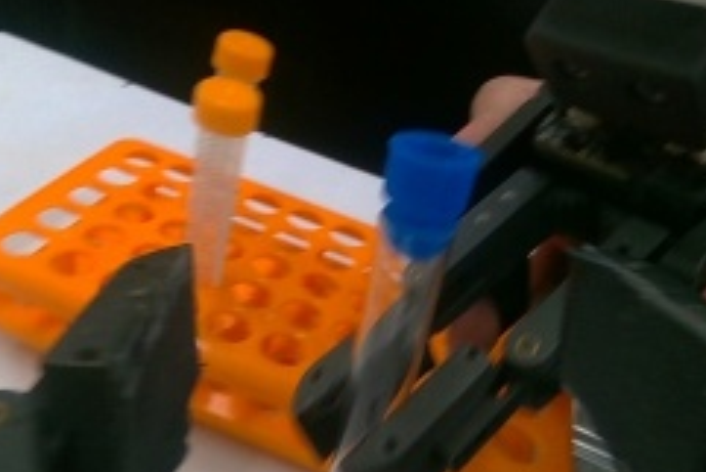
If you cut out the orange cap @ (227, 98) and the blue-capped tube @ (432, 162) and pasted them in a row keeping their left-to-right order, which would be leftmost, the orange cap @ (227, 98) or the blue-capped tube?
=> the orange cap
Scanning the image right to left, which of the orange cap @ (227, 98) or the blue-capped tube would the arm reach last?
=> the orange cap
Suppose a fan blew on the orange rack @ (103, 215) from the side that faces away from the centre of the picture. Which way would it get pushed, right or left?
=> right
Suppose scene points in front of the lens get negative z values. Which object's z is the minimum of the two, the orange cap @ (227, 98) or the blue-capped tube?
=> the orange cap
